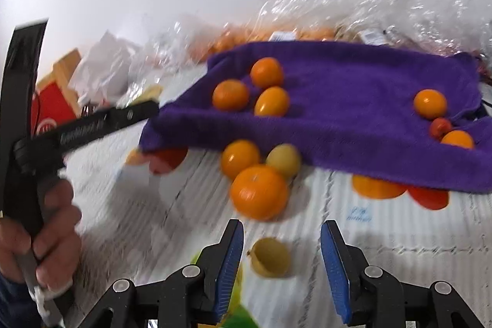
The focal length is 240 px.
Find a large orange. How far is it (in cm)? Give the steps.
Location: (258, 191)
Edges: (239, 174), (280, 212)
Apparent size = sqrt((280 - 239)**2 + (212 - 174)**2) = 56 px
Physical size ~ 3.8 cm
Distance from the camera = focal length * physical size / apparent size = 240 * 3.8 / 56 = 16.3 cm
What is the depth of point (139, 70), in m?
0.351
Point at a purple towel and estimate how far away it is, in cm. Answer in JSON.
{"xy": [351, 117], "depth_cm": 22.8}
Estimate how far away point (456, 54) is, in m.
0.250
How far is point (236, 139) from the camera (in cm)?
20.8
